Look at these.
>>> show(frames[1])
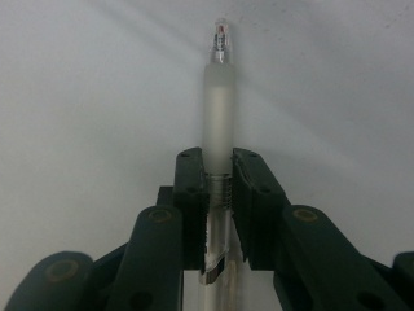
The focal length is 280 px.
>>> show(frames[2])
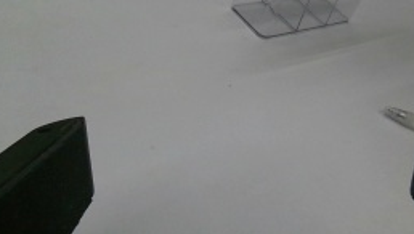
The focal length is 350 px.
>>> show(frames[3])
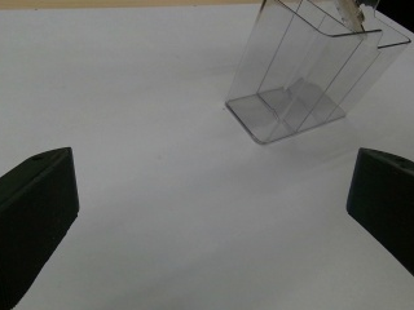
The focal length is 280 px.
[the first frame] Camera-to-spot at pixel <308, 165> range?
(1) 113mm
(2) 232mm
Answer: 1
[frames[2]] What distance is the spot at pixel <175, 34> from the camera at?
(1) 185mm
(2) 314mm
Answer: 2
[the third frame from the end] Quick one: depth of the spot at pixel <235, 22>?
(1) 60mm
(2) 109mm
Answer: 2
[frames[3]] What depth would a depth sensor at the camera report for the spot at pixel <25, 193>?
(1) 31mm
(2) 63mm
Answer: 2
